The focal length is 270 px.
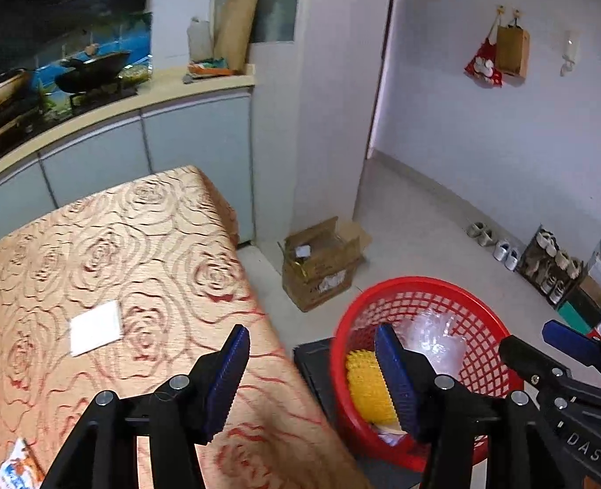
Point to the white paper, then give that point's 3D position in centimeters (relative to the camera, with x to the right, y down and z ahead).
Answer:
[95,334], at (-19.3, 7.8, 18.9)

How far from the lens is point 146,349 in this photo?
0.623 feet

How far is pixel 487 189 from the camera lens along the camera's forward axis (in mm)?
1483

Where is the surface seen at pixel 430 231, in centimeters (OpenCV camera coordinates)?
(77.5, -8.8, 149.0)

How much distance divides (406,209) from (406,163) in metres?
0.565

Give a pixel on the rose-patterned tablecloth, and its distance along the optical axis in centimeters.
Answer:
[116,261], 26.2 centimeters

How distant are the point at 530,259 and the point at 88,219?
1918 millimetres

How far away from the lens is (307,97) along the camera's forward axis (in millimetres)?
672

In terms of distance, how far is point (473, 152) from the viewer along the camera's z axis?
147.2 cm

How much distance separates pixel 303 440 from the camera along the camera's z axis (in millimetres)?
149

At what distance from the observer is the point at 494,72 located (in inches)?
41.91

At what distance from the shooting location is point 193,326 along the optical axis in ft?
0.695

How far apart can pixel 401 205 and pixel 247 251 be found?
1038 millimetres

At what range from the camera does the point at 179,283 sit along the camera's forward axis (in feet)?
0.811

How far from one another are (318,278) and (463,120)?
1.483 m

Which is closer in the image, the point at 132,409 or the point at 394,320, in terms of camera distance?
the point at 132,409

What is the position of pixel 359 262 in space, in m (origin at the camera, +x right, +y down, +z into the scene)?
(0.275, 0.083, 1.249)

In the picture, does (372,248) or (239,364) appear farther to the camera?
(372,248)

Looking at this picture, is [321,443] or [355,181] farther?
[355,181]
